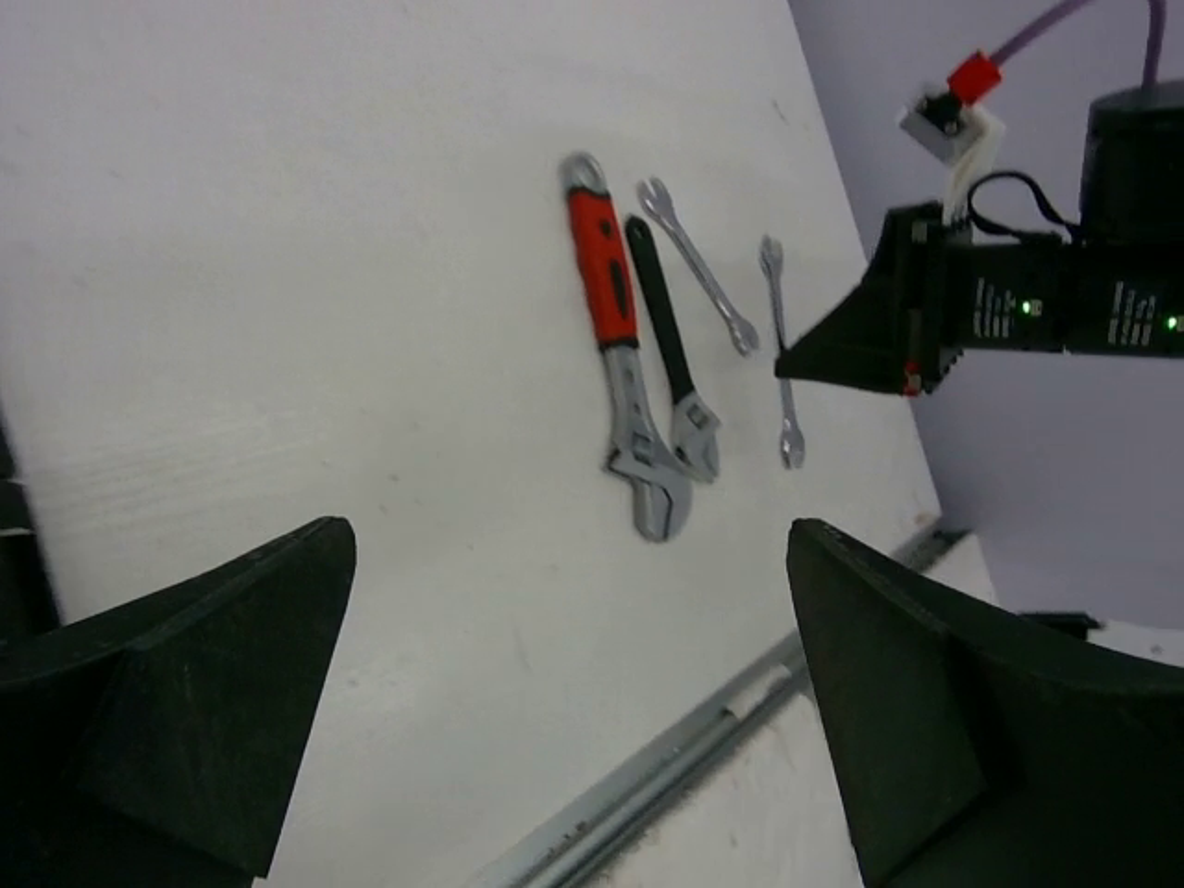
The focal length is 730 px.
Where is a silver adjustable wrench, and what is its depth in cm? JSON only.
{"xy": [639, 457], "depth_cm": 43.8}
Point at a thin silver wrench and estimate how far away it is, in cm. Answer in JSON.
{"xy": [652, 193], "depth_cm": 51.9}
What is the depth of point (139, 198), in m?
0.28
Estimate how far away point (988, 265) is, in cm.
34.1
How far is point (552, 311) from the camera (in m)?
0.43
